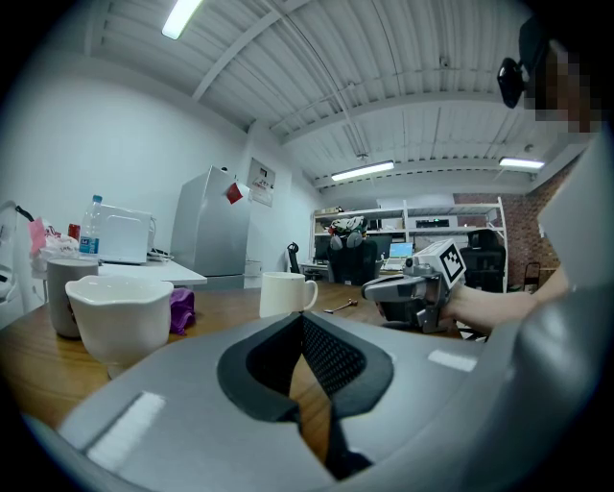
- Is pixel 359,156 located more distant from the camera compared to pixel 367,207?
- Nope.
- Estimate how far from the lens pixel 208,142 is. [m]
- 1.33 m.
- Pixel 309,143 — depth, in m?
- 2.28 m.
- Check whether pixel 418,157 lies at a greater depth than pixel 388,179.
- Nope.
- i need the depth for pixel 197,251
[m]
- 0.84 m.
